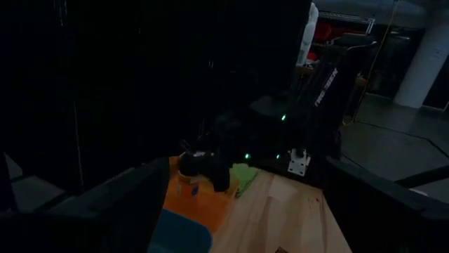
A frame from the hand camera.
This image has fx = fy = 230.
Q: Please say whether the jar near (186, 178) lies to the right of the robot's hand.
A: No.
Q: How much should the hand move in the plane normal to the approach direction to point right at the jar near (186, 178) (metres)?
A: The gripper should go 0.09 metres to the left and 0.20 metres down.
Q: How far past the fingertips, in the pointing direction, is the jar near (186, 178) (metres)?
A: Still 0.31 metres.
